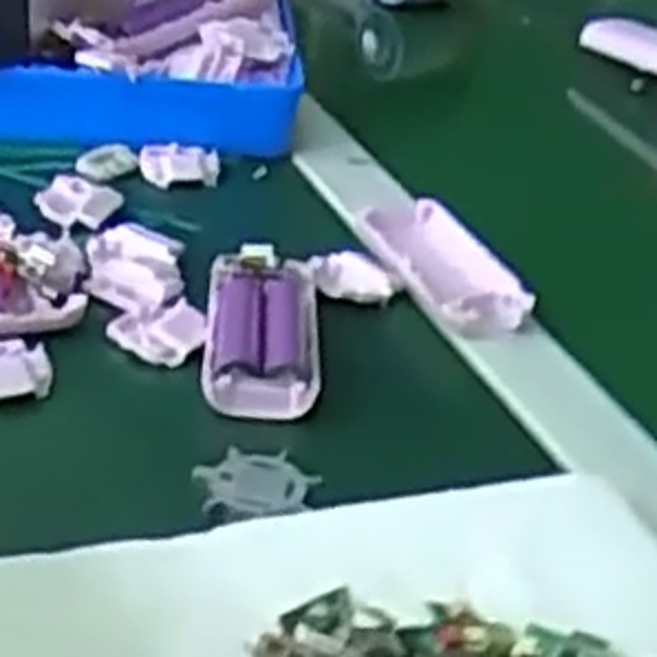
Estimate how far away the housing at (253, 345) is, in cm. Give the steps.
Edges: (261, 247), (261, 422)
True size ≈ 7.1 cm
Size in the image = 422 − 247 = 175 px
Focal length ≈ 1430 px
Depth = focal length × true size / size in the image = 1430 × 7.1 / 175 = 58.0 cm
